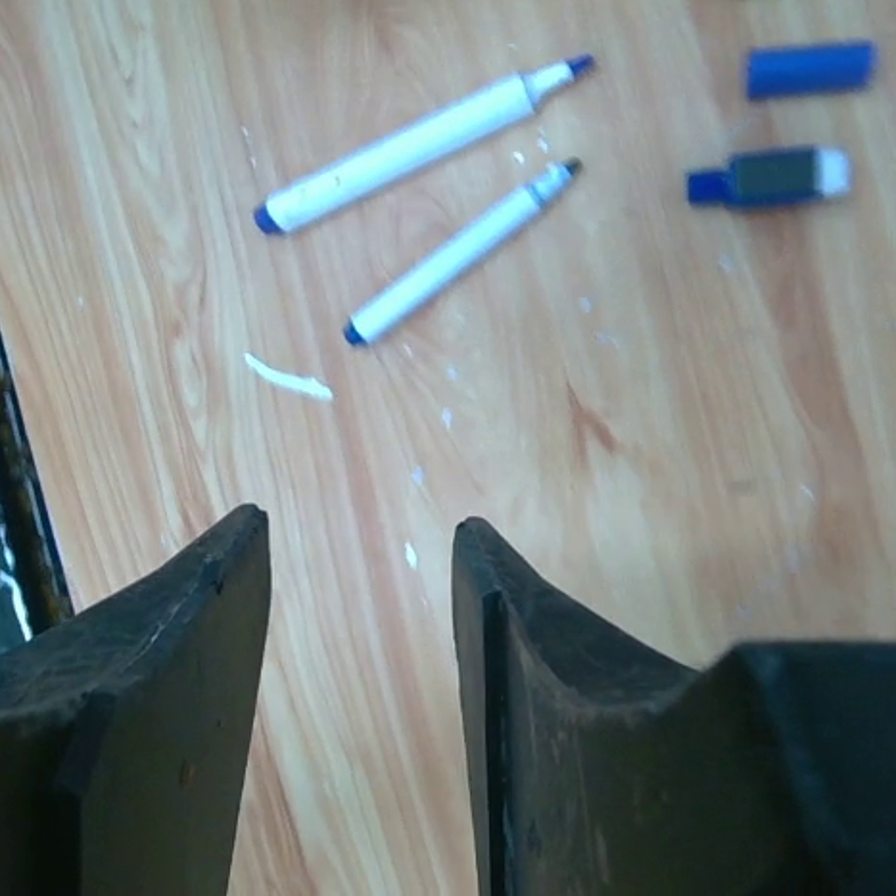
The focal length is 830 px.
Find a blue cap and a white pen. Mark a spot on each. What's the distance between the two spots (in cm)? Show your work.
Blue cap: at (791, 70), depth ≈ 21.5 cm
White pen: at (503, 104), depth ≈ 23.9 cm
Difference in the image plane ≈ 7.3 cm
Depth difference = 23.9 − 21.5 = 2.4 cm
Straight-line distance = √(difference in the image plane² + depth difference²) = √(7.3² + 2.4²) = 7.7 cm
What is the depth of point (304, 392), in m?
0.28
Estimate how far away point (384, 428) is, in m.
0.27
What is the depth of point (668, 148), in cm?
23.4
